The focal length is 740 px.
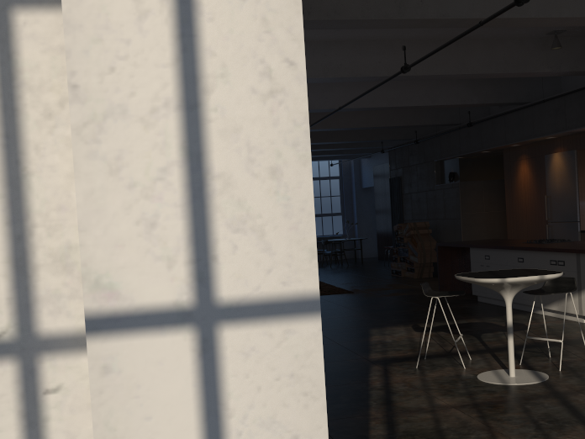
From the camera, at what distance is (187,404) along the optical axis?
1.26m

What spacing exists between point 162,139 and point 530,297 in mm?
10130

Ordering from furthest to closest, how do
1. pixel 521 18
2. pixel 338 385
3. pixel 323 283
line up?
1. pixel 323 283
2. pixel 521 18
3. pixel 338 385

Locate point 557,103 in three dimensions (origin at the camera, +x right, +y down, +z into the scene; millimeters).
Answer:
(4433, -1929, 12613)

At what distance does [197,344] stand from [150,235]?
0.20 m

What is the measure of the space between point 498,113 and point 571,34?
3.65 meters

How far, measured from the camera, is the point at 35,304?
1335mm

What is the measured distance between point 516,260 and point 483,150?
4762 millimetres

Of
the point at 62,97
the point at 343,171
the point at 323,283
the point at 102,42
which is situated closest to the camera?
the point at 102,42

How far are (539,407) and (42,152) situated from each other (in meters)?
5.17

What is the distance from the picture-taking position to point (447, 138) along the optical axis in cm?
1692

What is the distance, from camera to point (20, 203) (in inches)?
52.4

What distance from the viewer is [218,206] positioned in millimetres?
1272

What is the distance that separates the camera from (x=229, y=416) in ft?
4.17

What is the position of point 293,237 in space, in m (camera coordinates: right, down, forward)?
(0.00, 0.03, 1.30)

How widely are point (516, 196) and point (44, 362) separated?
14.6 meters

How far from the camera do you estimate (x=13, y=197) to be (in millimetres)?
1330

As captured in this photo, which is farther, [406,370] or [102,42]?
[406,370]

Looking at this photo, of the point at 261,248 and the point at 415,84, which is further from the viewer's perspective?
the point at 415,84

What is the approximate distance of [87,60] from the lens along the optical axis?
1.23 m

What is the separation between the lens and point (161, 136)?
4.12 feet

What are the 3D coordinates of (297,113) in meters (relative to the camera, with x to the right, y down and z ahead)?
(0.01, -0.18, 1.30)
